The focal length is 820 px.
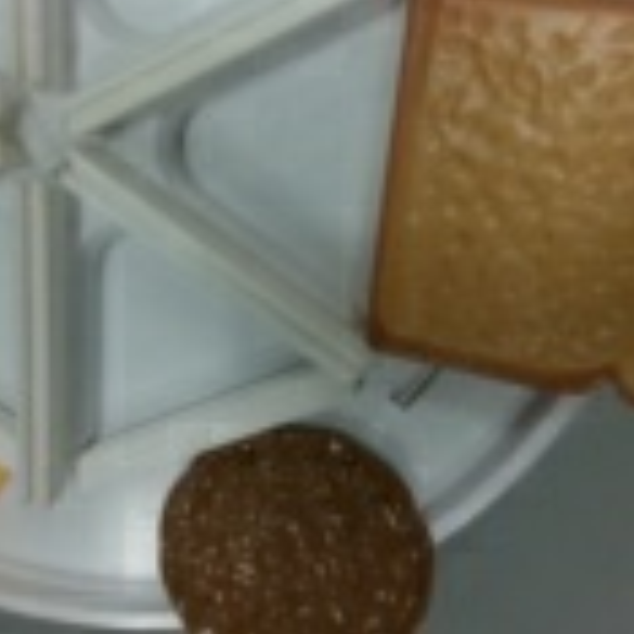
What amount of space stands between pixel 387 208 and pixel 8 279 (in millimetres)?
97

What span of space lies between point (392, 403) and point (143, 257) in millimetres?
72

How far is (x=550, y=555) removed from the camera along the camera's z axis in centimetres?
24.0

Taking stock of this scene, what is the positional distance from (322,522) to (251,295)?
67mm

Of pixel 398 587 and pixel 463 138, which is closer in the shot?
pixel 463 138

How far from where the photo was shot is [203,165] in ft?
0.631

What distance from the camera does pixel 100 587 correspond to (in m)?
0.232

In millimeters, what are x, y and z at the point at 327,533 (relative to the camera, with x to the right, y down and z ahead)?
(3, 56, 210)

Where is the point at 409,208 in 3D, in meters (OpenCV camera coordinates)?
(0.020, -0.023, 0.175)

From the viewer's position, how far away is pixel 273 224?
0.636 ft

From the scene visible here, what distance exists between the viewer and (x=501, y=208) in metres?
0.168

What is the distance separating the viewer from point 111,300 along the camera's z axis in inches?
8.21

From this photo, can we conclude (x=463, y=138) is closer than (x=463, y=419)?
Yes

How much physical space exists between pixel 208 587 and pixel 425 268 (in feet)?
0.348

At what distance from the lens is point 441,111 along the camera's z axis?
167 millimetres

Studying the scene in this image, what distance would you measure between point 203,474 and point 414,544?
5.7cm

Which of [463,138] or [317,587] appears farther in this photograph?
[317,587]

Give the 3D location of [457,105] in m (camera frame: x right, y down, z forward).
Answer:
(0.028, -0.042, 0.165)

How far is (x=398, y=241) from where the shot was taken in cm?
17.8

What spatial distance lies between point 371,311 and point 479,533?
3.71 inches

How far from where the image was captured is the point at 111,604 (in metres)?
0.230
